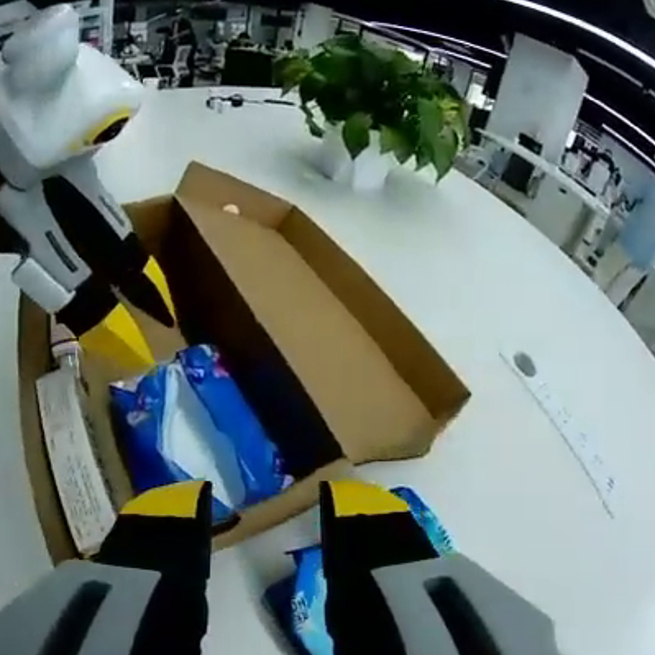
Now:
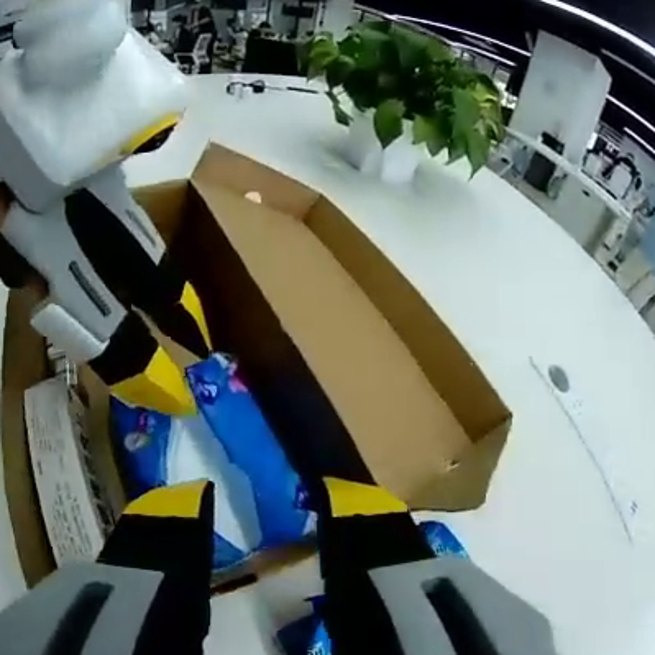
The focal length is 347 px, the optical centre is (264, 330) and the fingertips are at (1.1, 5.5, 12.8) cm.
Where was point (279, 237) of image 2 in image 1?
[256, 245]
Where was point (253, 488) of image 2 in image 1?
[236, 453]
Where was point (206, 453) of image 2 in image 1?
[195, 425]
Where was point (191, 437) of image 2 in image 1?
[183, 410]
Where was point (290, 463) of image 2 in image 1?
[266, 433]
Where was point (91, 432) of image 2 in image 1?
[92, 419]
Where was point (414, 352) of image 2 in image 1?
[380, 344]
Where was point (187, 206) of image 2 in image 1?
[173, 219]
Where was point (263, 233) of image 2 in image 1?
[241, 242]
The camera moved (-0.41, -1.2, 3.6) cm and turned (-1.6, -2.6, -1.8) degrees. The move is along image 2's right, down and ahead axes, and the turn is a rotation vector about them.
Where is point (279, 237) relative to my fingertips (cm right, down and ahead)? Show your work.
Match in image 1: (256, 245)
Lens distortion: small
Corrected for the turn = (256, 245) rotated by (1.6, 2.6, 1.8) degrees = (275, 235)
Parallax in x = 275 - 279 = -4 px, too small to triangulate
Depth: about 29.1 cm
Right of the camera: about 1.3 cm
Down from the camera: about -8.0 cm
From the fingertips = (right, down, depth) - fingertips = (1.3, -8.0, 29.1) - (1.1, 5.5, 12.8) = (0.2, -13.5, 16.3) cm
If I closed now, would that point be between the fingertips? no
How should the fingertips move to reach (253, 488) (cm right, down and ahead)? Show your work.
Match in image 1: (236, 453)
Lens distortion: too large to triangulate
Depth: about 16.2 cm
Right of the camera: about -0.5 cm
Down from the camera: about 8.0 cm
From the fingertips = (right, down, depth) - fingertips = (-0.5, 8.0, 16.2) - (1.1, 5.5, 12.8) = (-1.6, 2.5, 3.4) cm
If I closed now, would that point be between the fingertips? no
